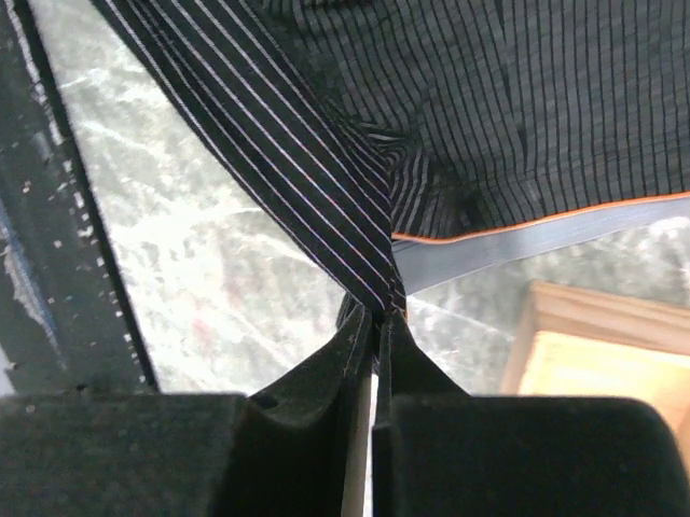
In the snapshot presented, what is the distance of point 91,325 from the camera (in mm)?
357

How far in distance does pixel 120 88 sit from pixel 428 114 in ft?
0.56

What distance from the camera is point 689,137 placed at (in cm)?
19.2

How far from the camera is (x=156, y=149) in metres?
0.28

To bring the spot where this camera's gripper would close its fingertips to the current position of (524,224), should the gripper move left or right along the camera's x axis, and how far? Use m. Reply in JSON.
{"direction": "right", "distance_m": 0.081}

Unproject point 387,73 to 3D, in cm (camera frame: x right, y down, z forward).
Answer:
(2.0, -8.7, 21.9)

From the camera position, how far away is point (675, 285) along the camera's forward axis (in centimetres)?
23.3

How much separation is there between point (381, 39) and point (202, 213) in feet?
0.48

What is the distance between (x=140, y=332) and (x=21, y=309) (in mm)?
89

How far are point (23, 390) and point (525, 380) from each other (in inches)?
15.57

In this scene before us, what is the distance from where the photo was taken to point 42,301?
35.5 cm

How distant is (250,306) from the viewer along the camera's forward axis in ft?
1.03

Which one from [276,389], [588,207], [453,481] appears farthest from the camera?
[588,207]

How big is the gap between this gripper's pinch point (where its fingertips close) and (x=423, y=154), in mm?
109

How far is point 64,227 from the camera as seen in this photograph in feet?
1.05

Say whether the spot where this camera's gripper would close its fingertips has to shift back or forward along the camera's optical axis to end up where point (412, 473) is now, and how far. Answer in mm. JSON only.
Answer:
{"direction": "back", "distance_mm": 119}

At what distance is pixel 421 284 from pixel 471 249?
0.04m

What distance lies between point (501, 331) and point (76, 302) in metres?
0.29

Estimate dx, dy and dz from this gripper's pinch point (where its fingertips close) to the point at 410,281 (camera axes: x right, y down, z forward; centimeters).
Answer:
(2.8, -0.5, 12.0)

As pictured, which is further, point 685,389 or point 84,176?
point 84,176

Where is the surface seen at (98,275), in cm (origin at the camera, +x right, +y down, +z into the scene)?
(-16.5, 1.1, 33.3)

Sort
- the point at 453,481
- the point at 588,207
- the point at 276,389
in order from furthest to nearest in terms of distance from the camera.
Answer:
1. the point at 588,207
2. the point at 276,389
3. the point at 453,481

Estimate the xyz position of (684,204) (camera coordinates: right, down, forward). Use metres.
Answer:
(0.168, -0.027, 0.214)

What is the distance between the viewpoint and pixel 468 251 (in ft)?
0.82

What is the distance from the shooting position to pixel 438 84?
0.22 m

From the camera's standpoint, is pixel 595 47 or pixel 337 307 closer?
pixel 595 47

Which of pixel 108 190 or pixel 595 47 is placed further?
pixel 108 190
